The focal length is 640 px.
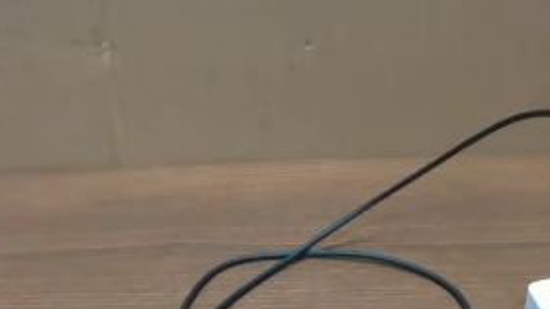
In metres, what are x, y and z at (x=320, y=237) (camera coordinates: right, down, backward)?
(0.034, 0.063, -0.481)

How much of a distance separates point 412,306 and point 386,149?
243 millimetres

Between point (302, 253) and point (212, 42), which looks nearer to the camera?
point (302, 253)

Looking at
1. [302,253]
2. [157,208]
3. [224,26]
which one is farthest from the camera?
[224,26]

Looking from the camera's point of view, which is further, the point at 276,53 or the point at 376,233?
the point at 276,53

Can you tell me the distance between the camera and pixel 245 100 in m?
0.616

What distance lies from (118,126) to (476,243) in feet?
1.173

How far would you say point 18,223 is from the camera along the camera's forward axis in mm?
544

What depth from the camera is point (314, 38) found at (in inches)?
23.29

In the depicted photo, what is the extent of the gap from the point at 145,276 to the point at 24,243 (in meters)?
0.125

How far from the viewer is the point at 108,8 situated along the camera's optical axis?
591mm

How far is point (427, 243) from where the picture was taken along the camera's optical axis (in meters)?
0.478

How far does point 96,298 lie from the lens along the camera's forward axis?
43.8 centimetres

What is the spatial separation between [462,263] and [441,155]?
194 mm

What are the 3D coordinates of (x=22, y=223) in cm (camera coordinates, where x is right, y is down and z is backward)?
(-21.6, 6.0, -54.4)

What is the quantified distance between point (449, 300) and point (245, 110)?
287mm

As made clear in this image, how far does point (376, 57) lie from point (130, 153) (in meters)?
0.260

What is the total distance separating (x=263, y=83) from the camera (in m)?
0.610

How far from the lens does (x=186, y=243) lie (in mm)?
499

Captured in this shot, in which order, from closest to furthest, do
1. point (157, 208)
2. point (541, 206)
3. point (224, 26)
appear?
point (541, 206) < point (157, 208) < point (224, 26)

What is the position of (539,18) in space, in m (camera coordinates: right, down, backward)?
(0.239, -0.122, -0.575)

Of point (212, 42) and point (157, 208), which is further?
point (212, 42)

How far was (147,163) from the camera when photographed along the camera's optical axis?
64.5cm
